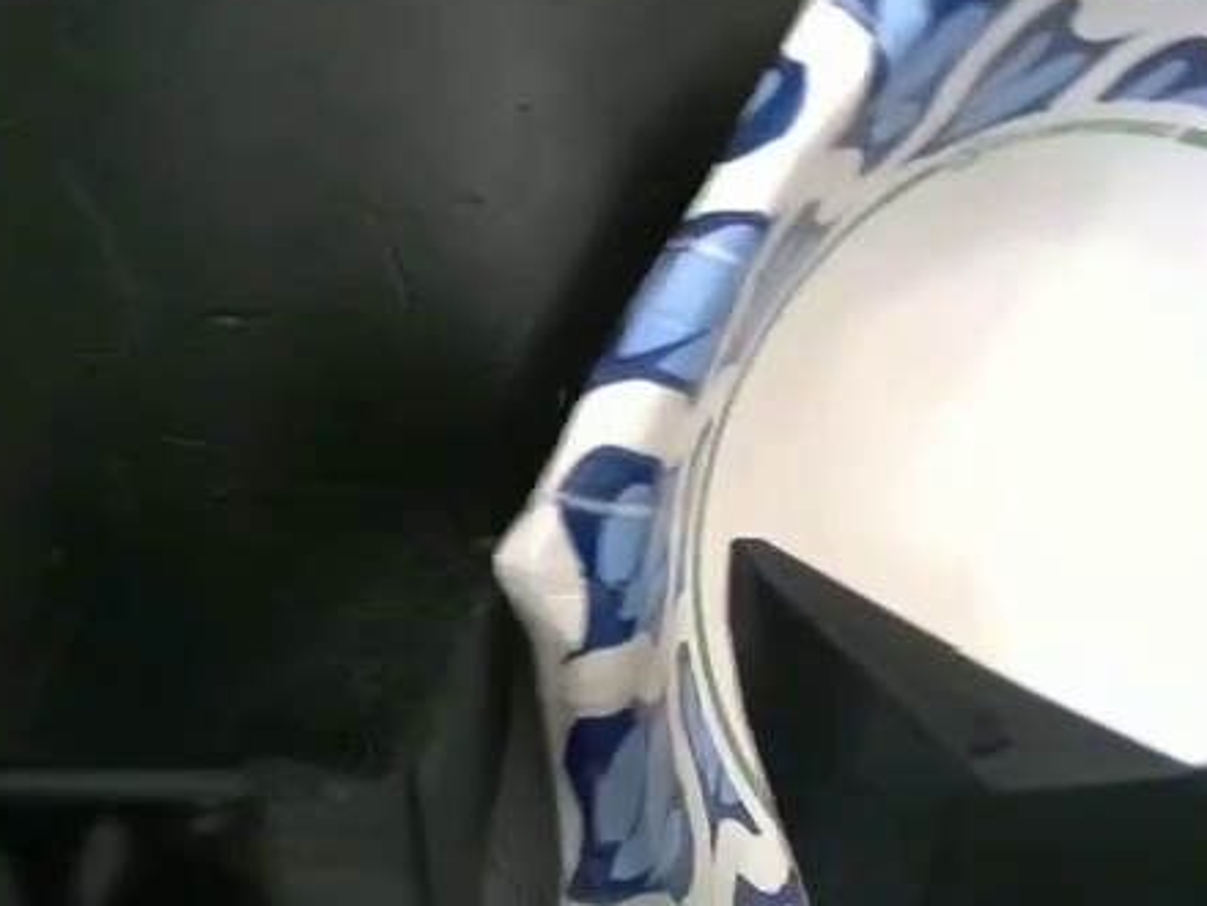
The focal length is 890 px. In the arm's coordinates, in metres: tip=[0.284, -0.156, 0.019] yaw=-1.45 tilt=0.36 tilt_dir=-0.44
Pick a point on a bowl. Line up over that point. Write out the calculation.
Bowl: at (1087, 437)
Where the gripper would land: (570, 534)
Error right in the image ~ 0.068 m
Error up in the image ~ 0.015 m
Image right, in the arm's axes = (cos(yaw), sin(yaw)) = (cos(-1.45), sin(-1.45)) = (0.121, -0.993)
Image up, in the arm's axes = (-sin(yaw), cos(yaw)) = (0.993, 0.121)
Move = error right * image right + error up * image up = 0.068 * (0.121, -0.993) + 0.015 * (0.993, 0.121) = (0.023, -0.066) m
New position = tip + move = (0.284, -0.156) + (0.023, -0.066) = (0.307, -0.222) m
Distance to move = sqrt(0.023**2 + (-0.066)**2) = 0.070 m
Already lined up (within 0.02 m)? 0.070 >= 0.02, so no
